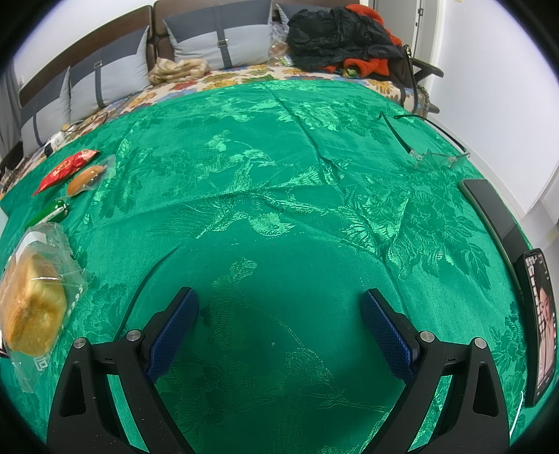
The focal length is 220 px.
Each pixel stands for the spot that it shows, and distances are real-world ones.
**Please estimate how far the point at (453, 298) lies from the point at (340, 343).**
9.0 centimetres

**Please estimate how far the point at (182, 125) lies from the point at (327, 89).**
28.6 centimetres

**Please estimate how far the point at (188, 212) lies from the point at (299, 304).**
10.6 centimetres

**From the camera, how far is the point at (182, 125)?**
26.0 centimetres

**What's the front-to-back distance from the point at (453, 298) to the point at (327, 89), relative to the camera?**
24.8 centimetres

